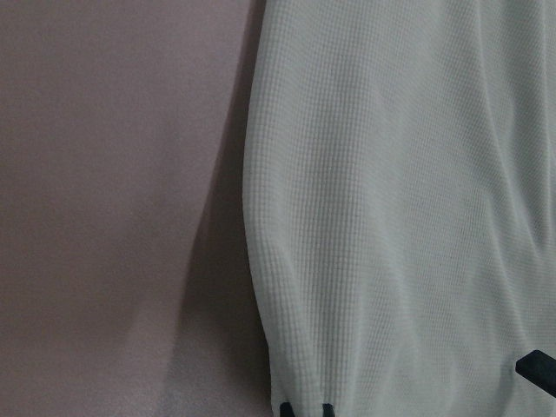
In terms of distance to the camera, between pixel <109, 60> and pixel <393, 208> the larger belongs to pixel <393, 208>.
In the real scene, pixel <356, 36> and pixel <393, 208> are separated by 3.5 inches, point to point.
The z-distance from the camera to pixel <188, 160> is 6.2 inches.
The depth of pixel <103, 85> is 5.5 inches.
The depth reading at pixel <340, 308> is 6.7 inches.
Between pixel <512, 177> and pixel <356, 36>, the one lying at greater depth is pixel <512, 177>.
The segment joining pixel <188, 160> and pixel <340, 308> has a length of 3.4 inches.
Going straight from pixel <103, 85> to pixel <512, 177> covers 10.1 inches.
